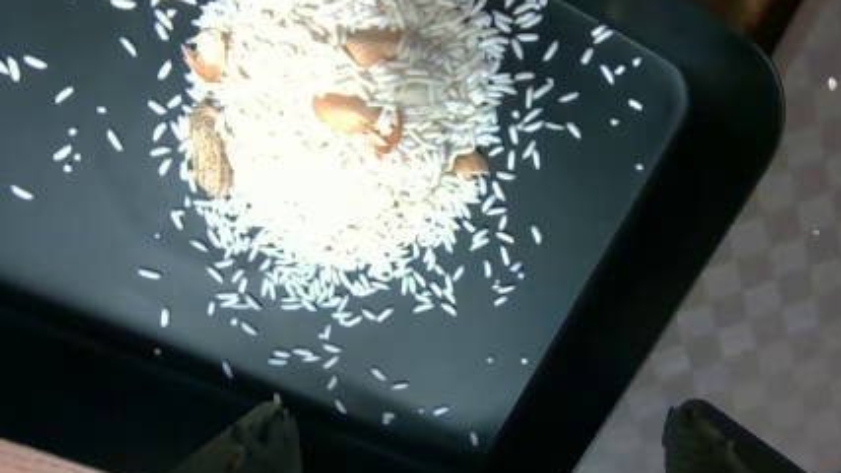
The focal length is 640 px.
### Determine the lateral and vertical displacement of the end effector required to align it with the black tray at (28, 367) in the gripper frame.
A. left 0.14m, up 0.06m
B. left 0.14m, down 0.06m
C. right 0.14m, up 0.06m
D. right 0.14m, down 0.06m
B. left 0.14m, down 0.06m

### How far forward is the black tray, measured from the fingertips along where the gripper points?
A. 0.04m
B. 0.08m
B. 0.08m

